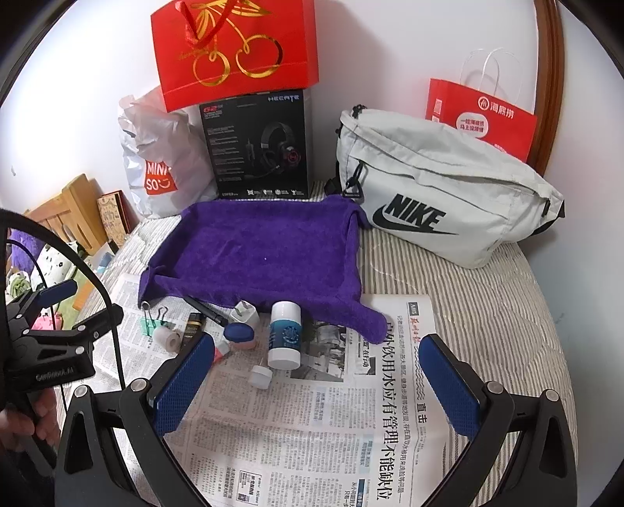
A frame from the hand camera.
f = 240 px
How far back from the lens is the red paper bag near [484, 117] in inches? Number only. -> 11.8
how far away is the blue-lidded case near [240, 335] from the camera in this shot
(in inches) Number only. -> 9.9
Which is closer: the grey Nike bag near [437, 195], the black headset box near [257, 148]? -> grey Nike bag
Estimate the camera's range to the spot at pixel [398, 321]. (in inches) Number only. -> 11.3
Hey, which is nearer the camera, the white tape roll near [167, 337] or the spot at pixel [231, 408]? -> spot at pixel [231, 408]
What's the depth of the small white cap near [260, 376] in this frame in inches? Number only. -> 9.2
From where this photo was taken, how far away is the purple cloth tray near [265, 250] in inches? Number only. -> 15.2
